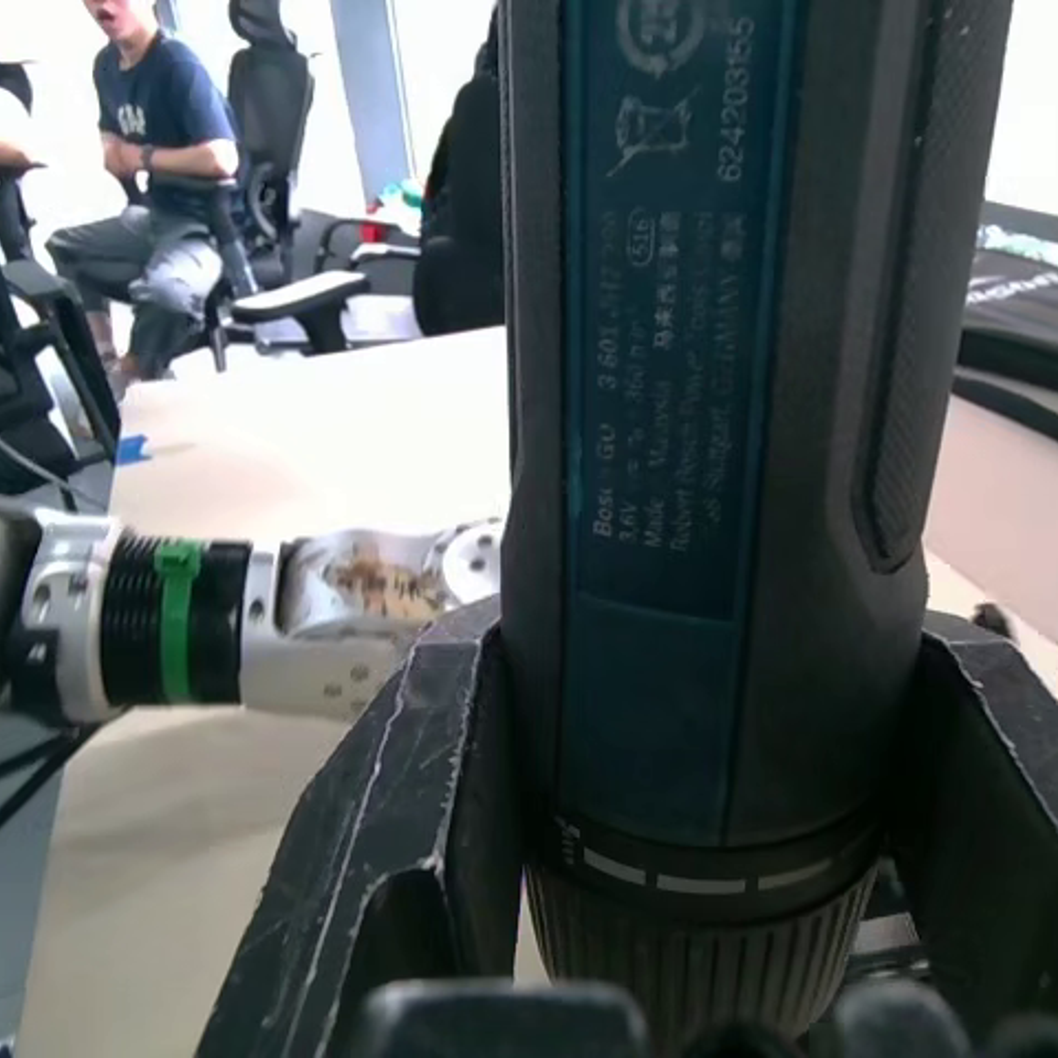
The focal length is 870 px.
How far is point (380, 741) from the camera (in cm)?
6.6
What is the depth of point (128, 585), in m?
0.267
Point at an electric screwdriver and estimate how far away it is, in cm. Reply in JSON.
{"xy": [748, 177], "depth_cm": 5.6}
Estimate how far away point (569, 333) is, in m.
0.062
